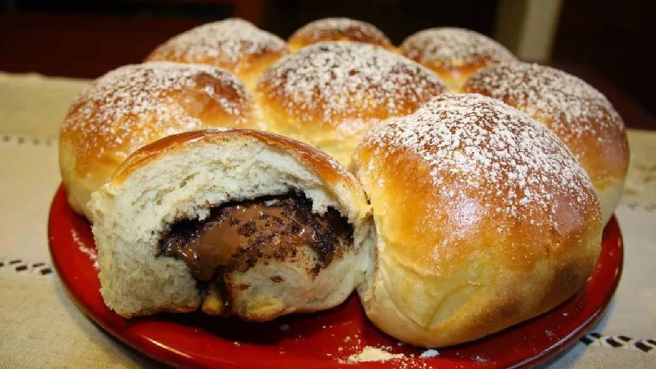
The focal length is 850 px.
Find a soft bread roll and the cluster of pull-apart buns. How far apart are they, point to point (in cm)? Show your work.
Soft bread roll: pixel (195, 196), depth ~ 27.3 cm
Cluster of pull-apart buns: pixel (343, 180), depth ~ 27.2 cm
Difference across the image ~ 4.8 cm
Depth difference = 27.3 - 27.2 = 0.1 cm
Distance = sqrt(difference across the image**2 + depth difference**2) = sqrt(4.8**2 + 0.1**2) = 4.8 cm
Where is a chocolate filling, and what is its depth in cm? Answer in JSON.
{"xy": [255, 234], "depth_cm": 26.9}
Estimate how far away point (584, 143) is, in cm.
32.8
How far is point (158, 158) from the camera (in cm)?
26.4
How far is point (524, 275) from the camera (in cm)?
26.4
